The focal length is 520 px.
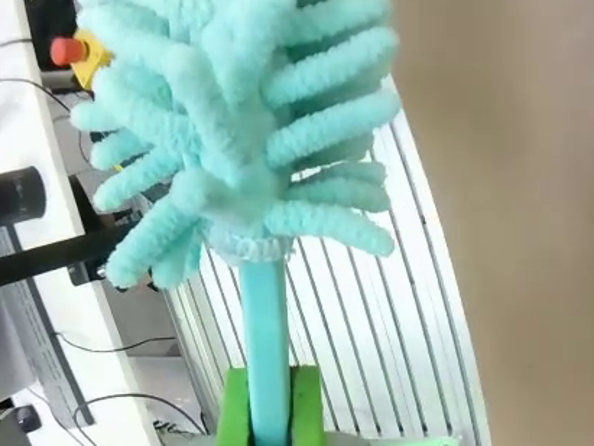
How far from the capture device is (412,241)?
493 mm

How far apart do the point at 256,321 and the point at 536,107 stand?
0.235 metres

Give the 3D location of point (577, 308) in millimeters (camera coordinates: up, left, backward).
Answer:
(-48, -168, -278)

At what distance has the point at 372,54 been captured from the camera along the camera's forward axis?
0.090 meters

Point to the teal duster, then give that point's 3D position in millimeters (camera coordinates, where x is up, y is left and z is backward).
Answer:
(249,74), at (25, 8, -86)

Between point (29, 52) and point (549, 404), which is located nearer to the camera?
point (549, 404)

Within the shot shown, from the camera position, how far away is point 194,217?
0.325 ft

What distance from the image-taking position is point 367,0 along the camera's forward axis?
0.089m

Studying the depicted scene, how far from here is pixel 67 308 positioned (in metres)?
0.728

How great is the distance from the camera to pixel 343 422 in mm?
585

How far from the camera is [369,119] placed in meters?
0.093

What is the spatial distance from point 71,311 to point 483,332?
612 mm

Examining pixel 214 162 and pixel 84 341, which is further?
pixel 84 341

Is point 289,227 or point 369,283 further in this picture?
point 369,283

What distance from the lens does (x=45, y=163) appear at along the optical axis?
691mm

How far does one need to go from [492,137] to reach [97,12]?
0.831ft

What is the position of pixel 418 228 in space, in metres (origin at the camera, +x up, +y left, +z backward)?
(-0.005, -0.115, -0.487)
